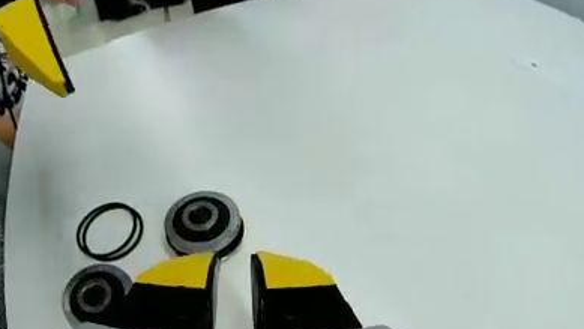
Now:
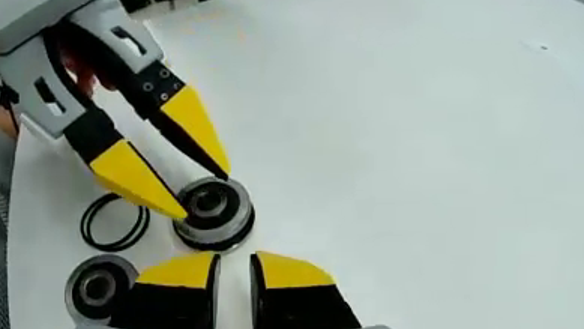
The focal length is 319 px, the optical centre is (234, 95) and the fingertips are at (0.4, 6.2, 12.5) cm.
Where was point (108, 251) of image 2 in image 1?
[104, 261]
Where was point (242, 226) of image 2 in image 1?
[232, 238]
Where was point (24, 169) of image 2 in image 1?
[21, 176]
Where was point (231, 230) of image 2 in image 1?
[222, 243]
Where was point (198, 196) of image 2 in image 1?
[190, 209]
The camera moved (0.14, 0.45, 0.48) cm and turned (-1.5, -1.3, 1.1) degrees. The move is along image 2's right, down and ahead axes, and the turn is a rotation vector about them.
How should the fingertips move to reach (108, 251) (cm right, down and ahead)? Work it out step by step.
In image 1: (104, 261)
Lens distortion: too large to triangulate
Estimated depth ≈ 15.6 cm
Right of the camera ≈ -7.2 cm
Down from the camera ≈ 8.9 cm
From the fingertips = (right, down, depth) - fingertips = (-7.2, 8.9, 15.6) - (0.4, 6.2, 12.5) = (-7.6, 2.7, 3.1) cm
If I closed now, would that point be between the fingertips? no
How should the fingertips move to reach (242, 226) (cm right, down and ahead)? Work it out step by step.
In image 1: (232, 238)
Lens distortion: small
Corrected for the turn = (232, 238) rotated by (1.5, 1.3, -1.1) degrees = (242, 228)
Shift in y = 228 - 226 = 2 px, too small to triangulate
Estimated depth ≈ 14.7 cm
Right of the camera ≈ 0.4 cm
Down from the camera ≈ 6.4 cm
From the fingertips = (right, down, depth) - fingertips = (0.4, 6.4, 14.7) - (0.4, 6.2, 12.5) = (0.0, 0.2, 2.2) cm
If I closed now, would that point be between the fingertips? no
